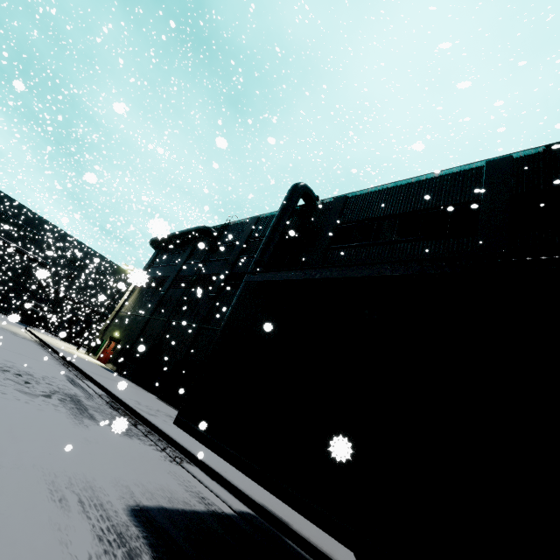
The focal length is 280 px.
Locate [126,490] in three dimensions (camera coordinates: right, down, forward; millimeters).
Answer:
(-2434, 3335, 4438)

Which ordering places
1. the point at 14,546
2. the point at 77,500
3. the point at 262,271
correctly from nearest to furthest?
1. the point at 14,546
2. the point at 77,500
3. the point at 262,271

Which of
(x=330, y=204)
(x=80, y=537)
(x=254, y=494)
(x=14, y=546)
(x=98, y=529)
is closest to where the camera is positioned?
(x=14, y=546)

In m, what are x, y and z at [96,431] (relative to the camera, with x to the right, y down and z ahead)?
(-4.36, 3.61, 6.66)

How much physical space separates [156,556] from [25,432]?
3566 mm

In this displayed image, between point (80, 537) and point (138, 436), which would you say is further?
point (138, 436)

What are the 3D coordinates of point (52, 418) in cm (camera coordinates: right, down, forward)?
(-507, 308, 623)

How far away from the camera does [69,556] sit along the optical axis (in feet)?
8.70

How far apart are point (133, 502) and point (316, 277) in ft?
14.1

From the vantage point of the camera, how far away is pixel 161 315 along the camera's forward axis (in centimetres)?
2348

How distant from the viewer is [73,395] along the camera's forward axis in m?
9.27

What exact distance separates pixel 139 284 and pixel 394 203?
49.9 feet

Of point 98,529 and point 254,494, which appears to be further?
point 254,494

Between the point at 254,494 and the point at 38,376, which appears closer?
the point at 254,494

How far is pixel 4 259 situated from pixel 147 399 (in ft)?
149

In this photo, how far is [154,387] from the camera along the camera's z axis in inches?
719

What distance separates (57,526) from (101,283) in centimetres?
5716

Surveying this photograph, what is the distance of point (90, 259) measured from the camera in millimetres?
50156

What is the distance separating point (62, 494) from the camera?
11.7 ft

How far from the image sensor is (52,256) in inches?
1820

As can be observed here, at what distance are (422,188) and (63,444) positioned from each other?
653 inches

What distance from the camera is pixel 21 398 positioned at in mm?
6727

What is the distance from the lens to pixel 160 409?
41.0 feet
